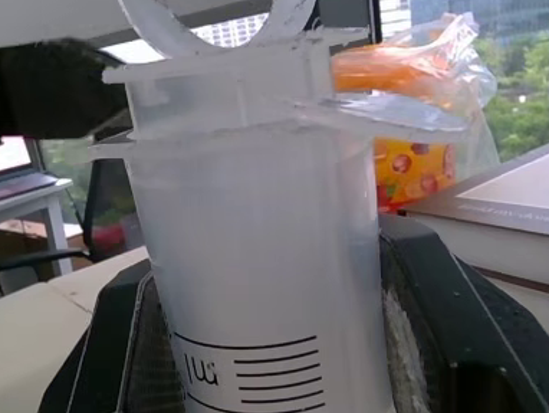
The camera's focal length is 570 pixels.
In three-dimensional space, how far apart are the point at (x=434, y=203) and the barrel at (x=262, y=320)?
A. 71.6 centimeters
B. 34.3 centimeters
C. 149.5 centimeters
Answer: B.
In three-dimensional space, how far apart are the point at (x=299, y=148) and the point at (x=217, y=89) in cm?
Answer: 1.3 centimeters
In three-dimensional space, how far apart are the point at (x=326, y=150) and the point at (x=289, y=328)?
A. 4.0 centimeters
B. 2.5 centimeters
Answer: B.
In three-dimensional space, how far apart are the point at (x=288, y=248) and the point at (x=138, y=370)?
A. 1.4 centimeters
B. 0.8 centimeters
C. 2.5 centimeters
D. 0.4 centimeters
Answer: C.
How far is the barrel at (x=262, y=320) from where the picture was taken?
A. 7.7 centimeters
B. 3.1 centimeters
C. 2.0 centimeters
D. 4.9 centimeters
Answer: A.
